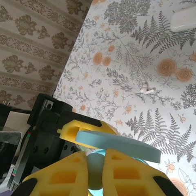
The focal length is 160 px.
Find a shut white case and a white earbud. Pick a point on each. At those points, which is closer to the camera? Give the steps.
Shut white case: pixel (187, 18), depth: about 31.6 cm
White earbud: pixel (145, 90), depth: about 36.8 cm
Depths: 31.6 < 36.8
Answer: shut white case
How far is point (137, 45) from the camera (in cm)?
40.8
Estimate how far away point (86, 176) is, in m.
0.064
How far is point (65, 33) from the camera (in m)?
0.632
